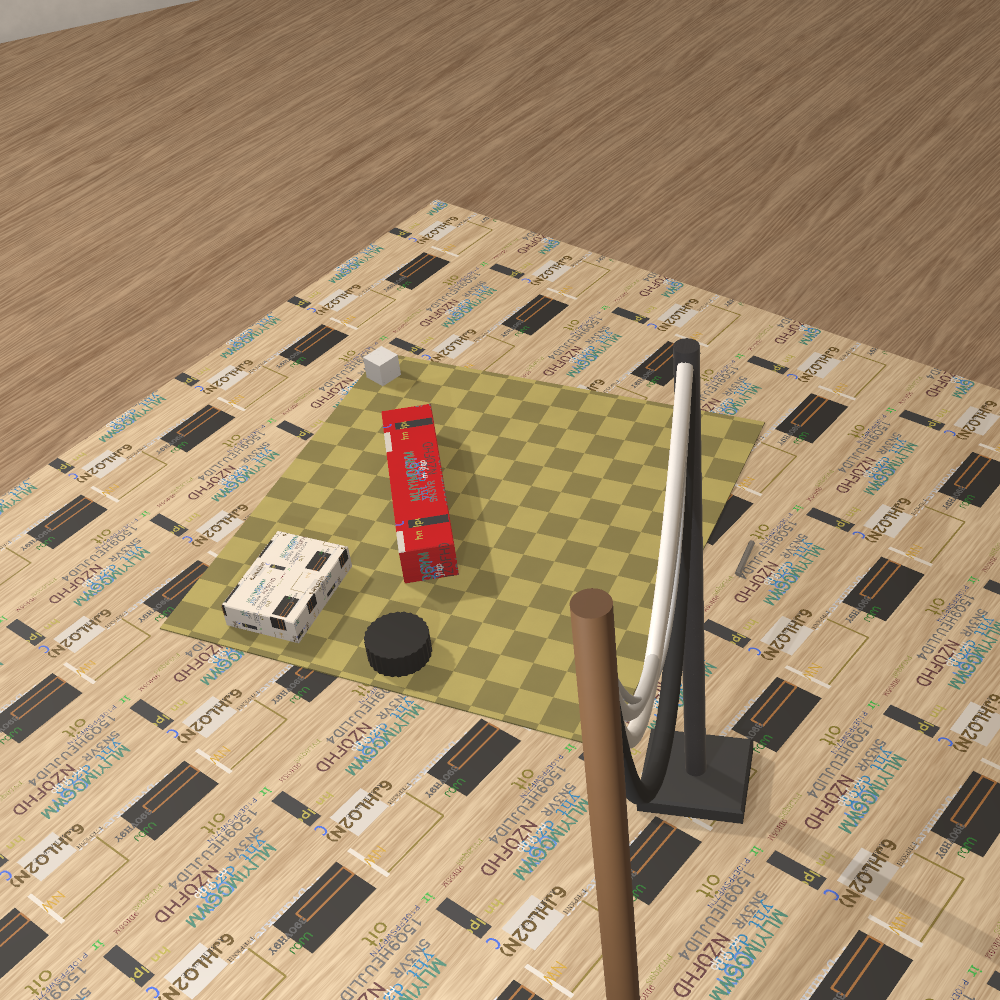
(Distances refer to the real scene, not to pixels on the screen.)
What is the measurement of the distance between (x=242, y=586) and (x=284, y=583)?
3.5cm

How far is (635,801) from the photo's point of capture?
2.651 feet

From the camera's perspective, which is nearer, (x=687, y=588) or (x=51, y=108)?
(x=687, y=588)

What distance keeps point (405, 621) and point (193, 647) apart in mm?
179

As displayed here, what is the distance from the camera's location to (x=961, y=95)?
322.6 centimetres

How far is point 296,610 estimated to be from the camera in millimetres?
1262

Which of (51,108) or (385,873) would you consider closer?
(385,873)

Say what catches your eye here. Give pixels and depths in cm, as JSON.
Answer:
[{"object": "block", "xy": [382, 366], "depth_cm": 151.2}, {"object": "box", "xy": [287, 586], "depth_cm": 128.5}]

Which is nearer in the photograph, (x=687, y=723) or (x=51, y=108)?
(x=687, y=723)

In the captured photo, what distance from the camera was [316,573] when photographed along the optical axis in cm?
129.3

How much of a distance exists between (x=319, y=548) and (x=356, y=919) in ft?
1.165

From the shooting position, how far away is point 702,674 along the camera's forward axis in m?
1.045

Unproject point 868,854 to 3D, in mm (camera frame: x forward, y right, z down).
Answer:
(1064, 250, 240)

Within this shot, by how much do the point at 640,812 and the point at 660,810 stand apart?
16mm

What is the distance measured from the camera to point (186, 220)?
3.140m

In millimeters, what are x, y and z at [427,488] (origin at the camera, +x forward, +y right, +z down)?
(1343, -62, -10)

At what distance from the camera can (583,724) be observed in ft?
2.232

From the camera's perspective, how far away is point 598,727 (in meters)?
0.675
